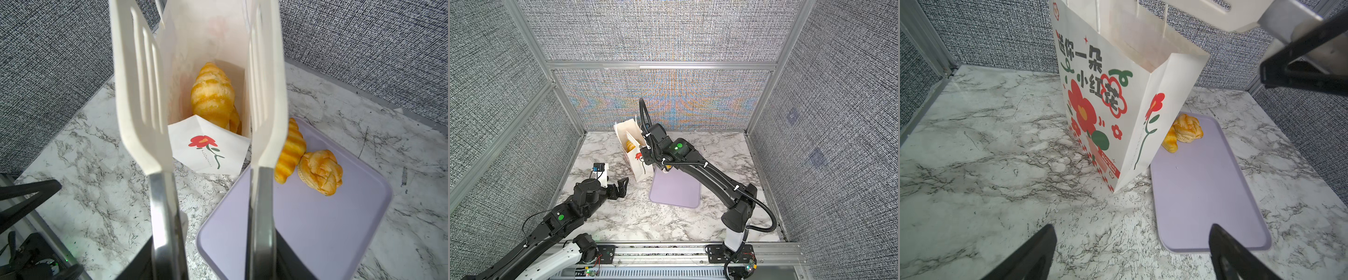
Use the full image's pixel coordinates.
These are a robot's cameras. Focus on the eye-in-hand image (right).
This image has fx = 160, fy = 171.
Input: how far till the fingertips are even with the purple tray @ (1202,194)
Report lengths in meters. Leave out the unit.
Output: 0.229
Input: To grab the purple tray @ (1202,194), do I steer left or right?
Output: right
